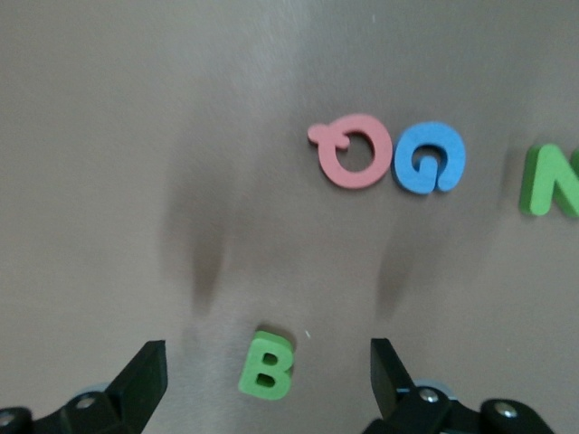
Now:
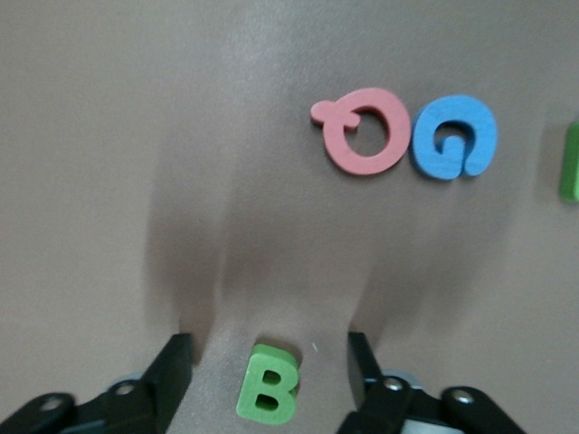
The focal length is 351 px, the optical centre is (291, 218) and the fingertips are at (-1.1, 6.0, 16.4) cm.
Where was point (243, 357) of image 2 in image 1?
[245, 342]
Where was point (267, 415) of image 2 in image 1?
[265, 391]
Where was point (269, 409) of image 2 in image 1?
[267, 386]
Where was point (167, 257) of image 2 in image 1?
[180, 253]
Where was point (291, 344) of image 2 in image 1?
[288, 331]
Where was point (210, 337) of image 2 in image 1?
[216, 324]
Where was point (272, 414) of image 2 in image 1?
[270, 391]
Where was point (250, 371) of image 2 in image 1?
[251, 353]
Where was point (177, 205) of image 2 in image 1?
[190, 209]
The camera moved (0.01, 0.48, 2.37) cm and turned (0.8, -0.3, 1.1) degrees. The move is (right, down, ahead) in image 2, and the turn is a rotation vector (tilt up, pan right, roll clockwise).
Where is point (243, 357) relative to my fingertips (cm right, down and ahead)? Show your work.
Same point in image 1: (245, 342)
Lens distortion: small
With the camera's turn undone = (245, 342) rotated by (-0.8, 0.3, -1.1) degrees = (249, 348)
Disparity in y = 348 - 357 = -9 px, too small to triangulate
Estimated depth: about 15.6 cm
Right of the camera = (x - centre x) * depth / focal length = (243 - 291) * 15.6 / 351 = -2.1 cm
Down from the camera = (y - centre y) * depth / focal length = (357 - 218) * 15.6 / 351 = 6.2 cm
From the fingertips = (right, down, depth) - fingertips = (-2.1, 6.2, 15.6) - (-1.1, 6.0, 16.4) = (-1.0, 0.2, -0.8) cm
Between the fingers? yes
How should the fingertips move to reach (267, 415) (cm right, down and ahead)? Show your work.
Same point in image 1: (265, 391)
Lens distortion: small
With the camera's turn undone = (265, 391) rotated by (-0.8, 0.3, -1.1) degrees = (270, 398)
Disparity in y = 398 - 415 = -17 px
Pixels from centre = 398 - 218 = 180 px
Depth = (focal length * move down - pixels from centre * move ahead) / disparity = (351 * 0.48 - 180 * 2.37) / (-17) = (168.48 - 426.6) / (-17) = -258.12 / (-17) = 15.2 cm
Right of the camera = (x - centre x) * depth / focal length = (267 - 291) * 15.2 / 351 = -1.0 cm
Down from the camera = (y - centre y) * depth / focal length = (415 - 218) * 15.2 / 351 = 8.5 cm
From the fingertips = (right, down, depth) - fingertips = (-1.0, 8.5, 15.2) - (-1.1, 6.0, 16.4) = (0.1, 2.5, -1.2) cm
Between the fingers? no
